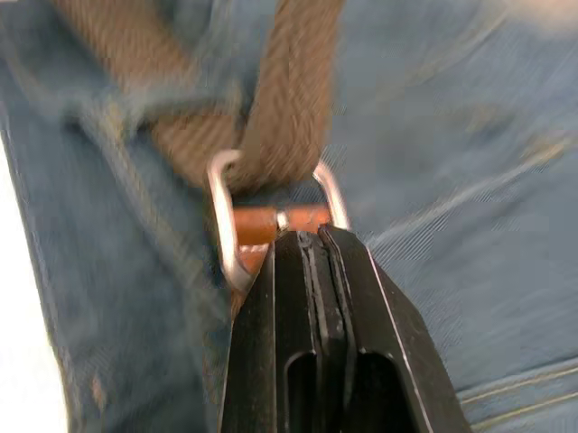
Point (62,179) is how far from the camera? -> 0.121 m
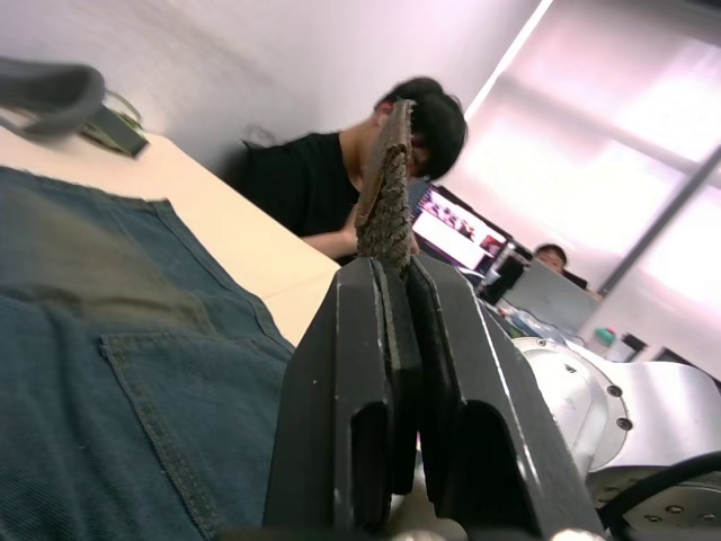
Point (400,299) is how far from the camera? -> 0.077 m
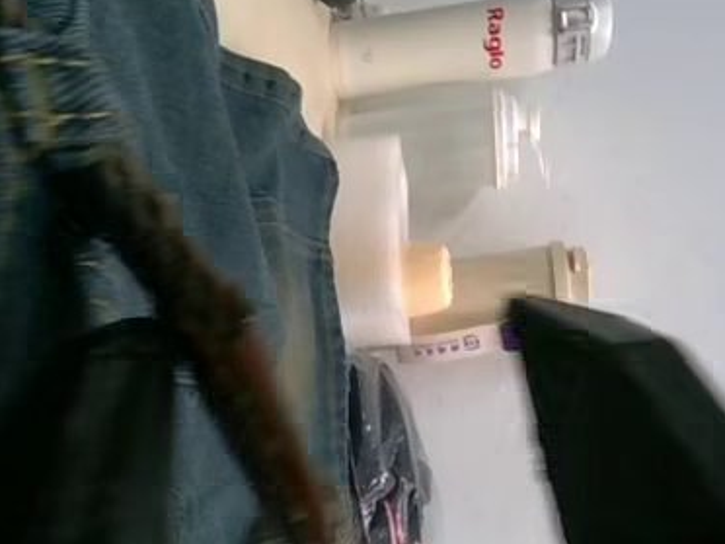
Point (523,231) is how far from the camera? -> 0.671 m
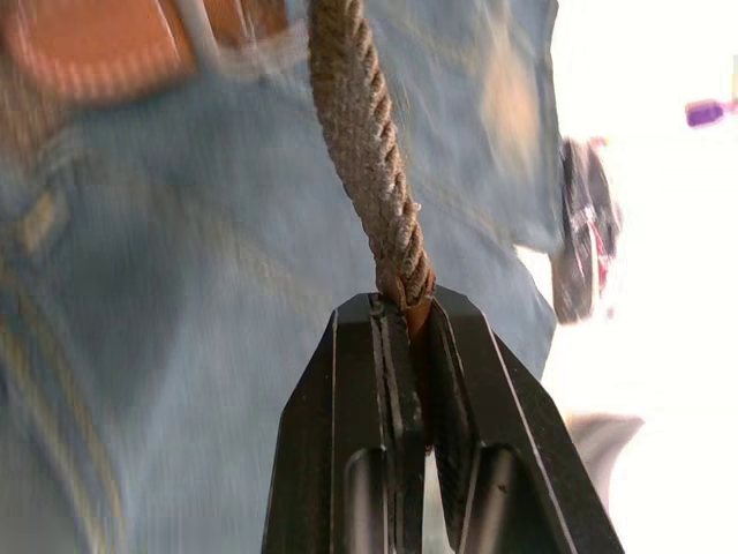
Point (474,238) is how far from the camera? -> 0.302 m
